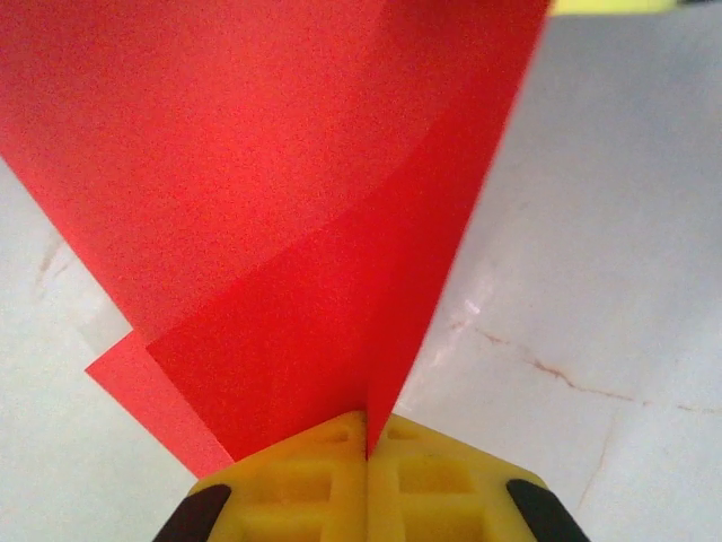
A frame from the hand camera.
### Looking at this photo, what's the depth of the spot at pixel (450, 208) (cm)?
9.5

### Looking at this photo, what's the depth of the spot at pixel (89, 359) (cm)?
8.1

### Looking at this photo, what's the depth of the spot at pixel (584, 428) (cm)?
11.1

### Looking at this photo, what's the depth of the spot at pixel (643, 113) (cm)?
11.2

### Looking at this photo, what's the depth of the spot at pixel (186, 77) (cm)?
7.7

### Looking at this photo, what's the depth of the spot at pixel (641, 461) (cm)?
11.6

